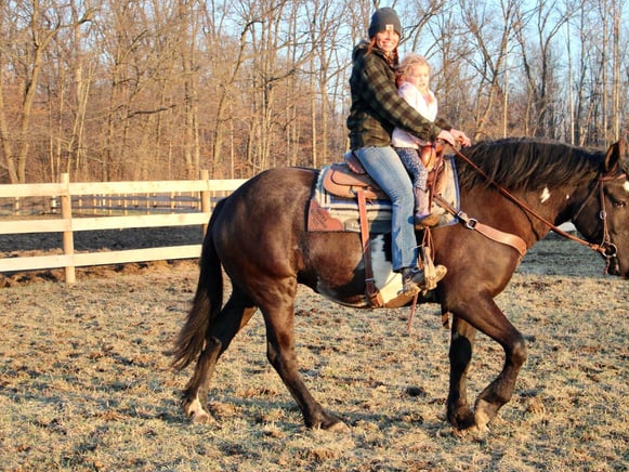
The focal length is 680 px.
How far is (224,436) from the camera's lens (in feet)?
14.9

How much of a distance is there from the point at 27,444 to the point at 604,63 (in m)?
41.0

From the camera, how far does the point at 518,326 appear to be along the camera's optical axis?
778 cm

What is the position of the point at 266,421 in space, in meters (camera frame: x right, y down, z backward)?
(-0.33, 1.31, -4.83)

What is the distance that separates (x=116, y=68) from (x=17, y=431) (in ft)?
77.1

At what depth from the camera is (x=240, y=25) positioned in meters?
28.0

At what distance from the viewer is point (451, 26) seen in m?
29.7

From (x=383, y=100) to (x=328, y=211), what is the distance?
2.80ft

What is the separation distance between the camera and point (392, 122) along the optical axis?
4.54 metres

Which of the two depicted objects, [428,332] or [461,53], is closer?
[428,332]

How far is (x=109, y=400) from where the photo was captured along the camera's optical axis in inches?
214

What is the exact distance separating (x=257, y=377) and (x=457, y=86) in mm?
26743

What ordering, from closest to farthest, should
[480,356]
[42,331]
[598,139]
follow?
[480,356], [42,331], [598,139]

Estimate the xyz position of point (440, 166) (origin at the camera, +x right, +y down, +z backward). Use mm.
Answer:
(879, -489, -4695)

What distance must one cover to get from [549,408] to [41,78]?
2713 cm

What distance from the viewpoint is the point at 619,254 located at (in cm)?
460

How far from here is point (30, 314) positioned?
366 inches

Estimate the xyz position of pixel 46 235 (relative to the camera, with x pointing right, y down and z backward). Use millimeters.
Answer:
(-7351, -18, -19058)

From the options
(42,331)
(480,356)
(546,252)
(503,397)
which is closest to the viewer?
(503,397)

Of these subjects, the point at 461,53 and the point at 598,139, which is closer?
the point at 461,53

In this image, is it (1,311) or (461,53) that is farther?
(461,53)

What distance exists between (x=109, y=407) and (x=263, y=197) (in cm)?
200

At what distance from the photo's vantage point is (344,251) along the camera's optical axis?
4692 mm
